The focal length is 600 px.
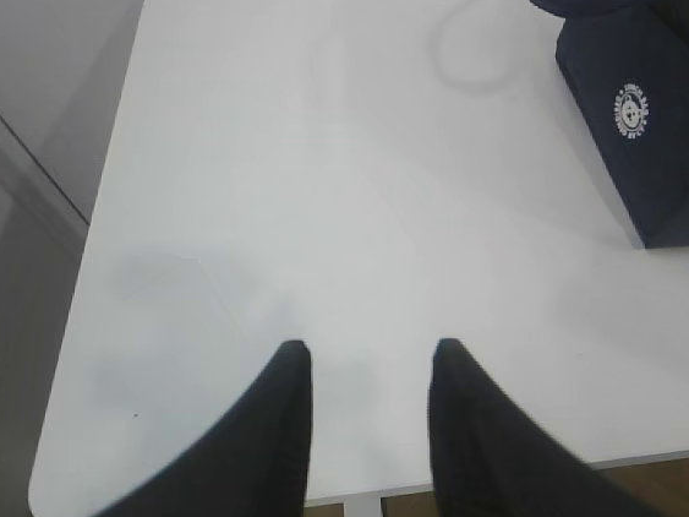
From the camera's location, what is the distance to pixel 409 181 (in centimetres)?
45.5

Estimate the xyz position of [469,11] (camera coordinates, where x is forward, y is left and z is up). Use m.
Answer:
(0.559, -0.118, 0.234)

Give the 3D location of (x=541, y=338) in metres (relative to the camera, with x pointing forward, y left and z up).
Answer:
(0.368, -0.120, -0.049)

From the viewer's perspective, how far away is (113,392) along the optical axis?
39.9 cm

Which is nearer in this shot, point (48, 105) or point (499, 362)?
point (499, 362)

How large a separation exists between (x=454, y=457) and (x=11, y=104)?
79.2 centimetres

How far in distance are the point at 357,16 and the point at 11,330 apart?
53.9cm

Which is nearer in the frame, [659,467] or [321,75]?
[659,467]

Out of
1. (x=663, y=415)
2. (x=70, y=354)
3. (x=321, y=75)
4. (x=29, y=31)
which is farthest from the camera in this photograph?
(x=29, y=31)

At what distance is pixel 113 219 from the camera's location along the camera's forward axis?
1.595 ft

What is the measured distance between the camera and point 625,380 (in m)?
0.346

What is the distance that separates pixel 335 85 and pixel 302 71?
0.040 metres

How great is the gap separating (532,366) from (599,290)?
0.068 meters

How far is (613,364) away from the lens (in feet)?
1.155

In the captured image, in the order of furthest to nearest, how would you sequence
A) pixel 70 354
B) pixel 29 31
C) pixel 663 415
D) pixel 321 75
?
pixel 29 31
pixel 321 75
pixel 70 354
pixel 663 415

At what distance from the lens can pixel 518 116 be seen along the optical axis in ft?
1.553

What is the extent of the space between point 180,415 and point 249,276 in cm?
10.3

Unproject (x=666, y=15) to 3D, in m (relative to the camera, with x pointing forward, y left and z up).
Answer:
(0.322, -0.176, 0.133)

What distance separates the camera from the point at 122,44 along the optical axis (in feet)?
2.401

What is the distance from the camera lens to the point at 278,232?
449 mm

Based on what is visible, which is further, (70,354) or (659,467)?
(70,354)

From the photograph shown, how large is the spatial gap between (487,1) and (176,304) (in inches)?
15.71

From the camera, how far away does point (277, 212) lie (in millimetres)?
461
